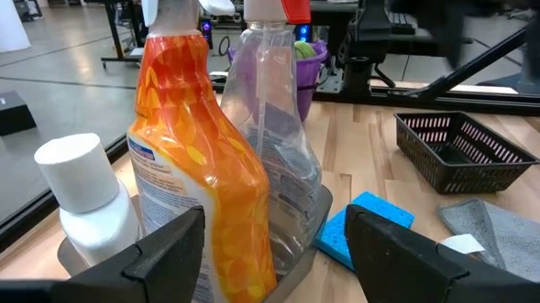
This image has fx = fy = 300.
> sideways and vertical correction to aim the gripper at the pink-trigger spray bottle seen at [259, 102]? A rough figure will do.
Left: 3 mm, up: 25 mm
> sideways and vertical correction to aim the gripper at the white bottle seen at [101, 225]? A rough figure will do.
Left: 77 mm, down: 15 mm
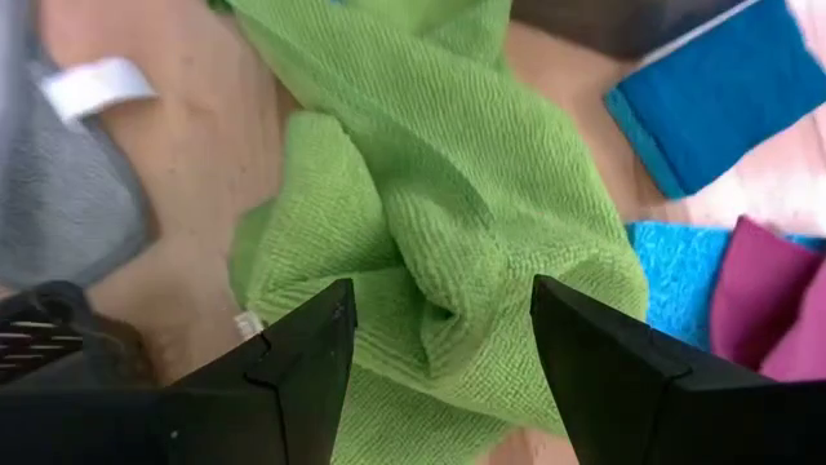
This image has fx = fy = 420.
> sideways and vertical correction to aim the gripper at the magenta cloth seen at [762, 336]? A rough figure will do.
Right: 137 mm, down: 46 mm
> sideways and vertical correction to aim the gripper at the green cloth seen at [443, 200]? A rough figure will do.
Left: 0 mm, up: 19 mm
